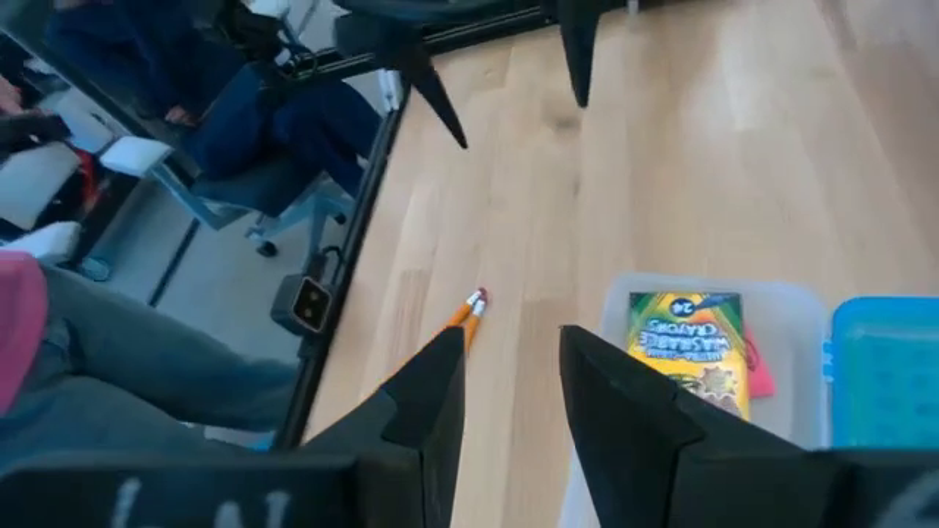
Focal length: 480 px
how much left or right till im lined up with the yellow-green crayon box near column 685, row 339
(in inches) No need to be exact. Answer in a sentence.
Taken left-right from the claw, the yellow-green crayon box near column 685, row 339 is located 5 in to the right.
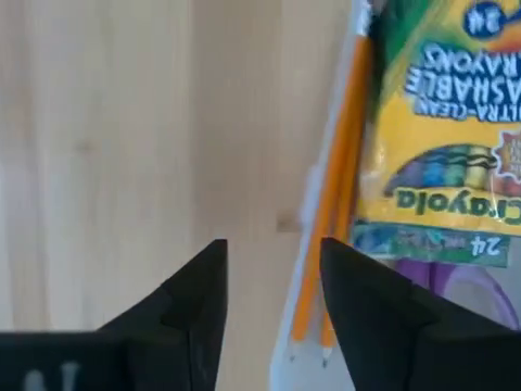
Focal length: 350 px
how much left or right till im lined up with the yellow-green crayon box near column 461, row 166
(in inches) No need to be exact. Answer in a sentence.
Taken left-right from the claw, the yellow-green crayon box near column 461, row 166 is located 3 in to the right.
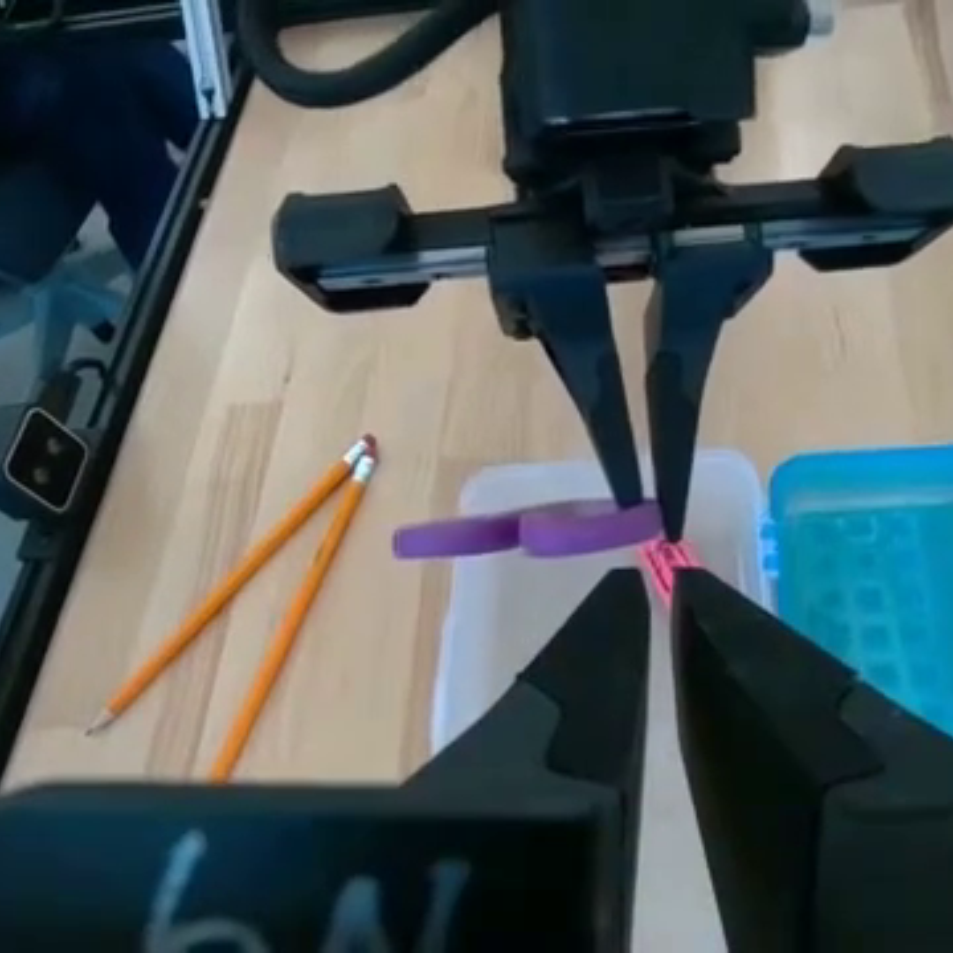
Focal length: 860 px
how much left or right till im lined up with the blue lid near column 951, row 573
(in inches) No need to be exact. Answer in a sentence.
Taken left-right from the claw, the blue lid near column 951, row 573 is located 6 in to the right.
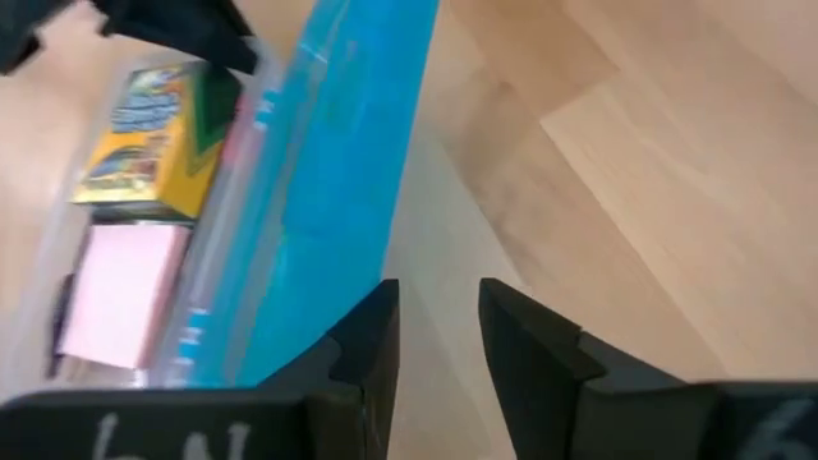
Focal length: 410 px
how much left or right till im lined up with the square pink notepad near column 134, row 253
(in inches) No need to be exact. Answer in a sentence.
Taken left-right from the claw, the square pink notepad near column 134, row 253 is located 6 in to the left.
